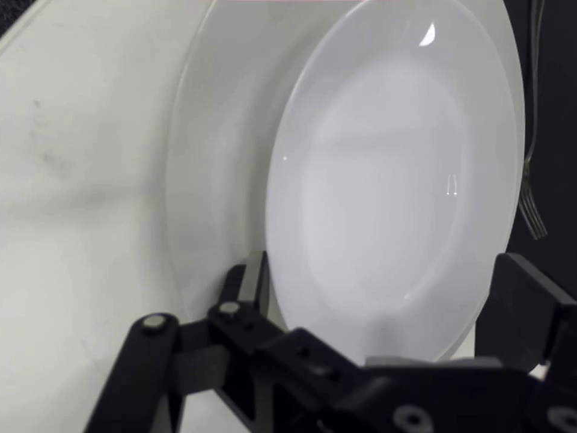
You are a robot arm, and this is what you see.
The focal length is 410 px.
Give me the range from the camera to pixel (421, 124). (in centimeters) 21.7 centimeters
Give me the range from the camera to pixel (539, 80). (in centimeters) 30.8 centimeters
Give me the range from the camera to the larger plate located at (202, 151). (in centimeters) 13.5 centimeters
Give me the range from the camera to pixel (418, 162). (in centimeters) 22.1 centimeters
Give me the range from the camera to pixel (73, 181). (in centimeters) 13.0 centimeters
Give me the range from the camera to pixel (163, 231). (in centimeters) 15.0 centimeters
